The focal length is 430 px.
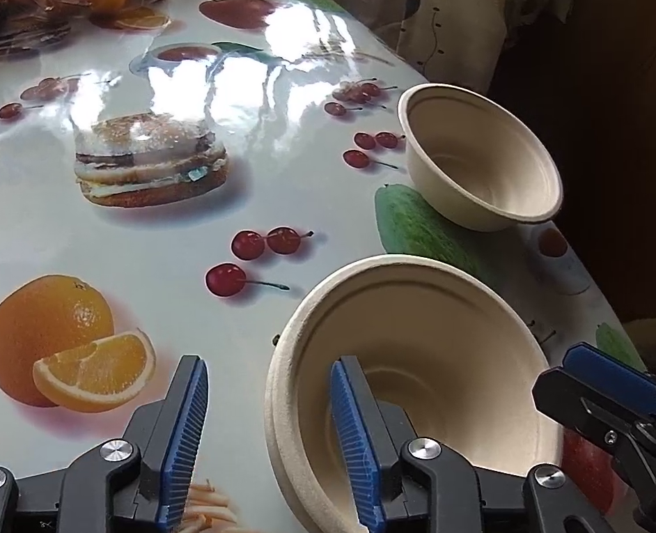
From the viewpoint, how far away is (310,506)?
0.115 m

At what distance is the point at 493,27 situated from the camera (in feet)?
1.621

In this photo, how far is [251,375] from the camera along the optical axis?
186 millimetres

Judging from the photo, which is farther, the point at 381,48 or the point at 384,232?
the point at 381,48

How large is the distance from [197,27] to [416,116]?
0.225 m

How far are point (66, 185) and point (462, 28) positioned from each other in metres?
0.533

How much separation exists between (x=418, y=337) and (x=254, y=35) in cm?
31.8

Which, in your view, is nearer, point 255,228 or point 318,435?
point 318,435

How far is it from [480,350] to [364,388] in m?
0.114

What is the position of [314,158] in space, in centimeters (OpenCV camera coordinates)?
(-0.8, -7.2, 28.2)

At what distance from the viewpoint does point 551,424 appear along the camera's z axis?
16.3cm

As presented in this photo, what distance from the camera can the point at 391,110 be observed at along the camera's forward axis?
1.130 feet

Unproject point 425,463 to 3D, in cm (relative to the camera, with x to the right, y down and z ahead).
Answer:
(2.0, 3.8, 7.6)

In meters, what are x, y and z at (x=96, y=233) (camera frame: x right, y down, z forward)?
(-0.118, -0.017, 0.196)

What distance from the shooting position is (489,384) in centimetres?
19.2

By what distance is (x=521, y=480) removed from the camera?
7.3 cm

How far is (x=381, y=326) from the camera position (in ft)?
0.627

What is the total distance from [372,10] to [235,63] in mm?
484

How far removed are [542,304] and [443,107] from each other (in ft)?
0.527

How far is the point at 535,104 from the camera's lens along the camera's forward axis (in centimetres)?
87.1

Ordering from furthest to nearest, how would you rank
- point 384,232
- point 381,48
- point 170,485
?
1. point 381,48
2. point 384,232
3. point 170,485

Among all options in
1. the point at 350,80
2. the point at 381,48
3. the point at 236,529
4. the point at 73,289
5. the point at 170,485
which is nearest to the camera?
the point at 170,485
